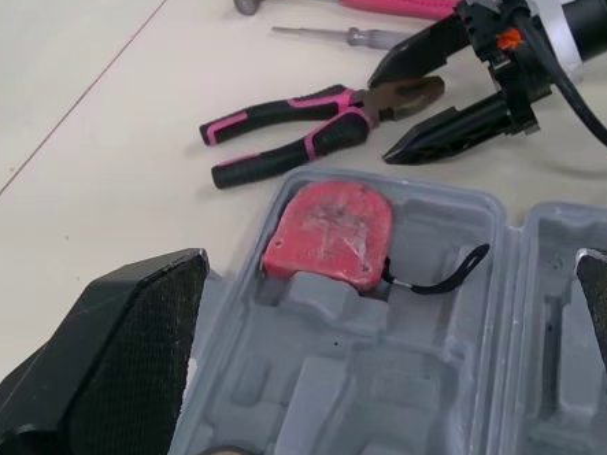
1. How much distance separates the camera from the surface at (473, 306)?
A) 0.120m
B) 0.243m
B
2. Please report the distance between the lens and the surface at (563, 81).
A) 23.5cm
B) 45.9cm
A
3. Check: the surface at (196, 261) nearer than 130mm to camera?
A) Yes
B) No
A
